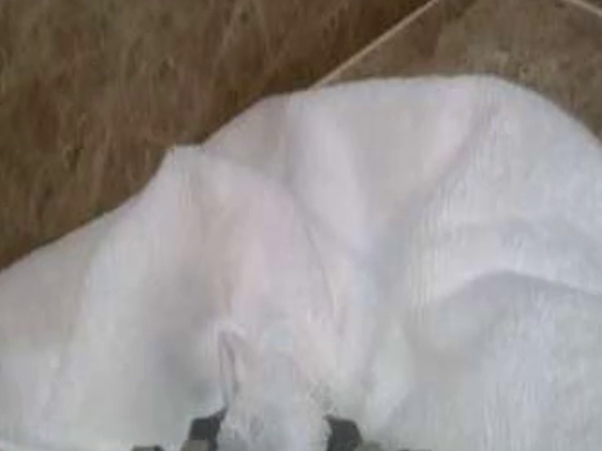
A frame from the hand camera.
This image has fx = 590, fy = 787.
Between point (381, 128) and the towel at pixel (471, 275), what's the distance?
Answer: 70 millimeters
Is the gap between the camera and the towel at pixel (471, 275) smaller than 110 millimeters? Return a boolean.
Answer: false
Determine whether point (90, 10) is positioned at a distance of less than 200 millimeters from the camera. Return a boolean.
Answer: false
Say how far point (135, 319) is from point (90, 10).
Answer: 102 millimeters
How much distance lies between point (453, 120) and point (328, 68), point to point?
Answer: 136 millimeters
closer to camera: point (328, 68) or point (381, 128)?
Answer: point (381, 128)
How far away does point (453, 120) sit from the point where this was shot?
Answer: 259 millimeters
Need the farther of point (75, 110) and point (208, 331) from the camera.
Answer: point (75, 110)
